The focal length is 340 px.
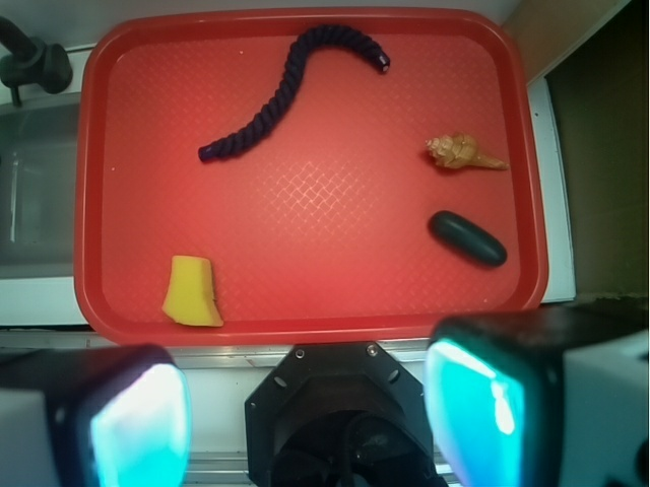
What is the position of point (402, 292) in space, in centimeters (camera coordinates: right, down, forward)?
(8.4, 4.0, 29.8)

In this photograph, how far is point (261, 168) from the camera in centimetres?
30.2

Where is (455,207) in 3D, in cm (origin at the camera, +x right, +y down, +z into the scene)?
(13.6, -3.8, 30.6)

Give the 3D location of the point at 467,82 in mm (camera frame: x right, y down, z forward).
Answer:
(155, -162, 316)

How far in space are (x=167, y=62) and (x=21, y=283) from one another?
0.808 ft

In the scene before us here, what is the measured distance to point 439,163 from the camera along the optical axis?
0.956 feet

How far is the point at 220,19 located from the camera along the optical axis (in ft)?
0.982

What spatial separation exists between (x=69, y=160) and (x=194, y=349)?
21.0 cm

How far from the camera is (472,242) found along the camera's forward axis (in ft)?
0.942

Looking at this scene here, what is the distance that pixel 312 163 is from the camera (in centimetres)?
30.4

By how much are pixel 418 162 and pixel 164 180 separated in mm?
233

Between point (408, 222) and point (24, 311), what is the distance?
1.181ft

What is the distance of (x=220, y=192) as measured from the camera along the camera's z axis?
298 mm

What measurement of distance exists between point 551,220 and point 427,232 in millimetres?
131

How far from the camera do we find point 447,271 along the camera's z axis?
301mm

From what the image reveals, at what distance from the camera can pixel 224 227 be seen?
29.6 centimetres

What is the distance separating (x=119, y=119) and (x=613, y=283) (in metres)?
0.467

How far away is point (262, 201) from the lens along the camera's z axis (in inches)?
11.78
